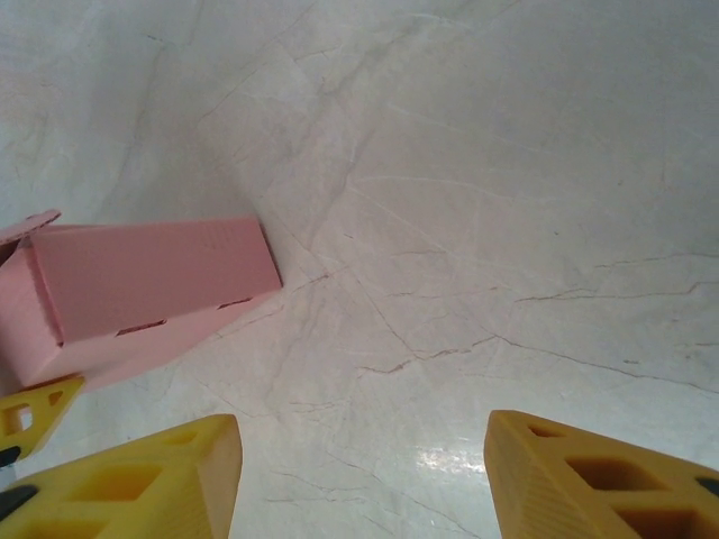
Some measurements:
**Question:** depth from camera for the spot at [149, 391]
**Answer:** roughly 330mm

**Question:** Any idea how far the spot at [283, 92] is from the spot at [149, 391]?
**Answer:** roughly 244mm

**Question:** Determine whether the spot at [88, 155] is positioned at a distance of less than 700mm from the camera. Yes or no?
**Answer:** yes

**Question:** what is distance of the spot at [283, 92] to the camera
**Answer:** roughly 212mm

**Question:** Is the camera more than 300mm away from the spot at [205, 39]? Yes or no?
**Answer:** no

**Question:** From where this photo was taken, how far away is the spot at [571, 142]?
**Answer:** roughly 138mm

